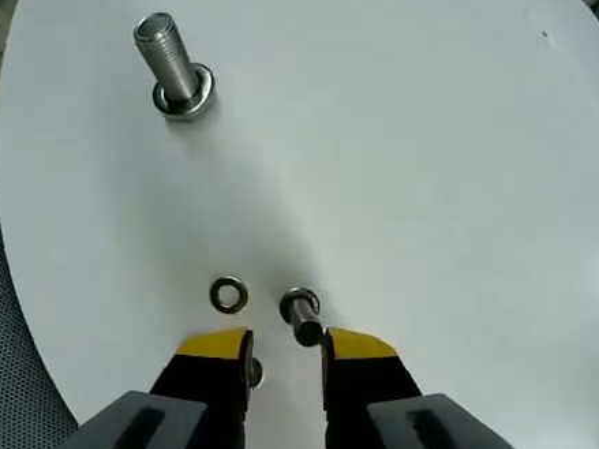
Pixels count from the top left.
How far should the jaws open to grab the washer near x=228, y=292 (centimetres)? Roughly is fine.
Approximately 2 centimetres
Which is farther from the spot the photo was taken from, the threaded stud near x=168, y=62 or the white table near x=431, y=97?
The white table
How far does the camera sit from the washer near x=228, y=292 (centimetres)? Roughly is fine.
Approximately 14 centimetres
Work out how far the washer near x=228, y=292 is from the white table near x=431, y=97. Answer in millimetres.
Approximately 180 millimetres
